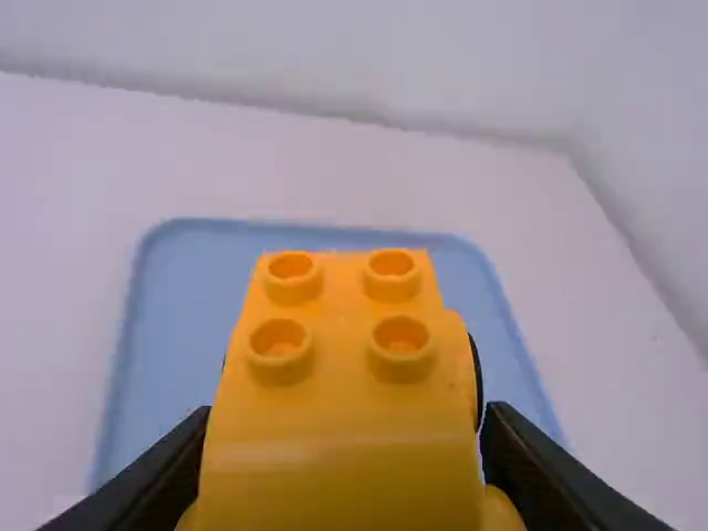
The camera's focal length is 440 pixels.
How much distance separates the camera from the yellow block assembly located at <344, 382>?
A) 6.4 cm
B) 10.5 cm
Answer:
A) 6.4 cm
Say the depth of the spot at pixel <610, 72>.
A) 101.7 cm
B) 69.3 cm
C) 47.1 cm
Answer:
C) 47.1 cm
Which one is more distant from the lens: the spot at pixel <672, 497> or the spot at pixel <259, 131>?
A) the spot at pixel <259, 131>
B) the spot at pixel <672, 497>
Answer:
A) the spot at pixel <259, 131>
